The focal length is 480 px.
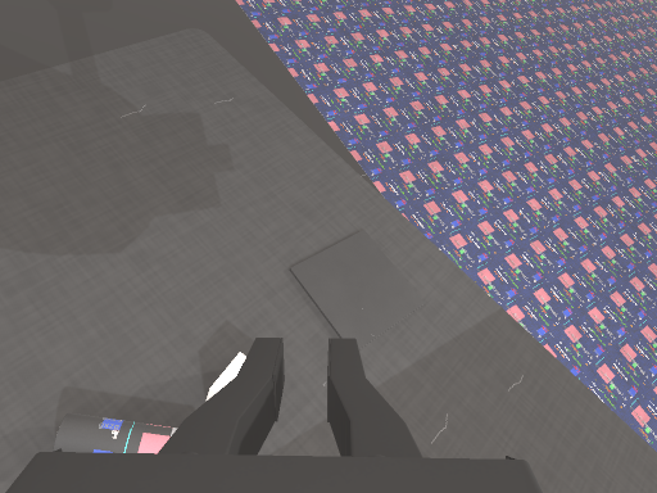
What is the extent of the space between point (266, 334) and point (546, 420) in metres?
0.216

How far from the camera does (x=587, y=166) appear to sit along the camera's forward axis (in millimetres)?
2140

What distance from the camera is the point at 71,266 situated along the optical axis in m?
0.309

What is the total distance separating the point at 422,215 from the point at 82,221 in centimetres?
143.4

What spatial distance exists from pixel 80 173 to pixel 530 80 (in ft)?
8.232

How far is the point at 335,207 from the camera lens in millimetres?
402

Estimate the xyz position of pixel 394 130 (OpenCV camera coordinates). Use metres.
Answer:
(0.259, -0.455, 1.873)

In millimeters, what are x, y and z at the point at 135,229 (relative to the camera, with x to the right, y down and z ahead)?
(-136, -12, 336)

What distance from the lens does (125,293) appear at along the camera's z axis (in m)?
0.310

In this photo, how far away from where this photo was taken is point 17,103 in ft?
1.193

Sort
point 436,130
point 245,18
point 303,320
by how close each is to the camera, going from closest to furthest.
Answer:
point 303,320, point 245,18, point 436,130

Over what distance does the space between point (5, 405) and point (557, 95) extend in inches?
104.76

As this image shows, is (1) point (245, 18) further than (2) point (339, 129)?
No

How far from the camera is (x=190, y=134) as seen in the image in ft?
1.307

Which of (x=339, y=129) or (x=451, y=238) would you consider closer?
(x=451, y=238)

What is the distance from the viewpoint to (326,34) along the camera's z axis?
209.0cm

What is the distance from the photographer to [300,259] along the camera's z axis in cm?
36.4
